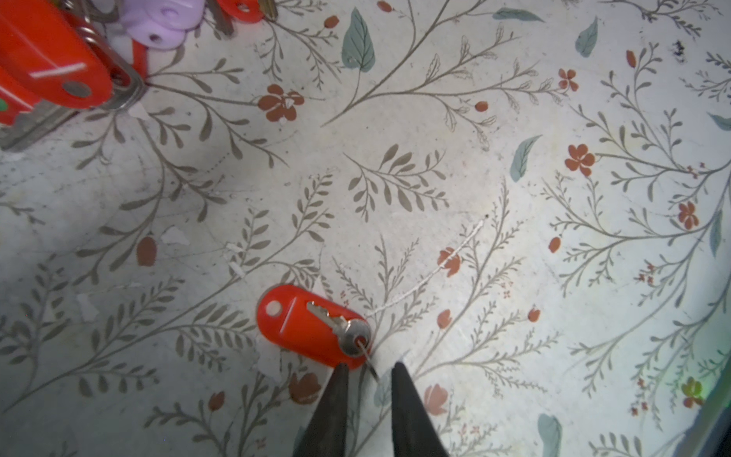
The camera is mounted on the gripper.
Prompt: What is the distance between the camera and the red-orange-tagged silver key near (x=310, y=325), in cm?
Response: It's 10.8cm away.

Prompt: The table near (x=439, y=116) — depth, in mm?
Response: Somewhere near 135mm.

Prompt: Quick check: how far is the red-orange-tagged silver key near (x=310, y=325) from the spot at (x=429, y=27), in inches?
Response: 6.1in

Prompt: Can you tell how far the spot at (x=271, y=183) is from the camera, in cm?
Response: 11.6cm from the camera.

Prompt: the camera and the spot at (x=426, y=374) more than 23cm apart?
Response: No

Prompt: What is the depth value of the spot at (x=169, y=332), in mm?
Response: Approximately 101mm.

